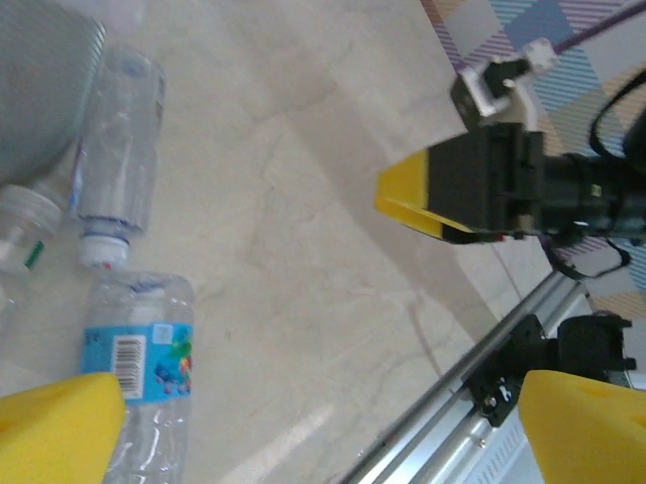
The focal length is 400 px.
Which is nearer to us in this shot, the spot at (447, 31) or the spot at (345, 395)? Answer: The spot at (345, 395).
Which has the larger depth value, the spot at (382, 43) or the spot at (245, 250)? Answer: The spot at (382, 43).
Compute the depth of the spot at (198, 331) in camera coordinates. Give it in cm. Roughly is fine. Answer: Approximately 34 centimetres.
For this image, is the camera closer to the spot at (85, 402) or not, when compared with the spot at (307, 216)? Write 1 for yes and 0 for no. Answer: 1
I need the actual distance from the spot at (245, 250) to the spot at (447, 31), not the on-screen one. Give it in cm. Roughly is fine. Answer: Approximately 67 centimetres.
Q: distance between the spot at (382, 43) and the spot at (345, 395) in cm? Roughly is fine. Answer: Approximately 52 centimetres.
